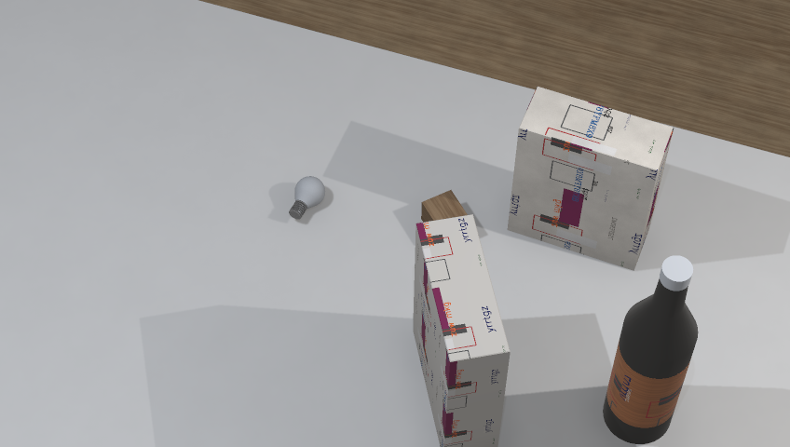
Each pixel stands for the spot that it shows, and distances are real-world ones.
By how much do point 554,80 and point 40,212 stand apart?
1497mm

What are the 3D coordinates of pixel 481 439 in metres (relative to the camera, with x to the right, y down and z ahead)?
(0.093, 0.232, 1.733)

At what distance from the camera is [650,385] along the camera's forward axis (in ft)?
5.441

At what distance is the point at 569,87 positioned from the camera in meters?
3.200

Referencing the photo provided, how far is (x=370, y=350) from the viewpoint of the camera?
1.835 m

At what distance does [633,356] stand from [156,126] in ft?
2.328

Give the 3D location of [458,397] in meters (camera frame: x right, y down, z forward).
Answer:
(0.065, 0.177, 1.642)

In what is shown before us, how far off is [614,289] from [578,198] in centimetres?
13.0

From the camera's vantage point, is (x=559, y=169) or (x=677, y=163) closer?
(x=559, y=169)

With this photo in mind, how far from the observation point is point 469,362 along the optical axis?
158.5cm

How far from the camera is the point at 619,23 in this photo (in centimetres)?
329.4

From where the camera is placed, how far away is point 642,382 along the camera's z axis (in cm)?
165.9

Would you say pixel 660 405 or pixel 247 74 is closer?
pixel 660 405

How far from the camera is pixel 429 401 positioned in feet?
5.890

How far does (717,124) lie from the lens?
314.9cm

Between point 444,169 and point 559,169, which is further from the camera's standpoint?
point 444,169

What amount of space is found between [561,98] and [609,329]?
0.908 feet
